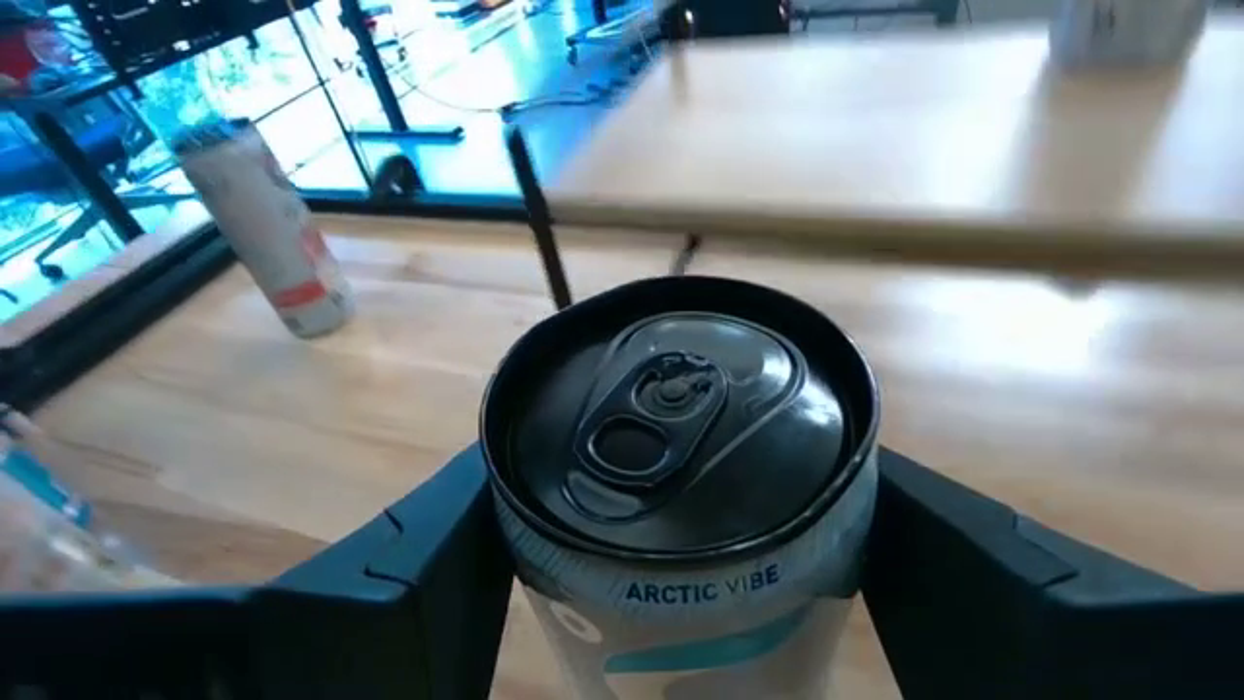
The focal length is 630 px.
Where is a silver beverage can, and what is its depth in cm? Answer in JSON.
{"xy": [257, 207], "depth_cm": 42.4}
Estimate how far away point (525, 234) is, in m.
0.565
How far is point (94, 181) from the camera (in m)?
2.223
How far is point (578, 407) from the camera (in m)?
0.093
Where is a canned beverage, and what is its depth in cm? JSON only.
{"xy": [681, 417], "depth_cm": 8.7}
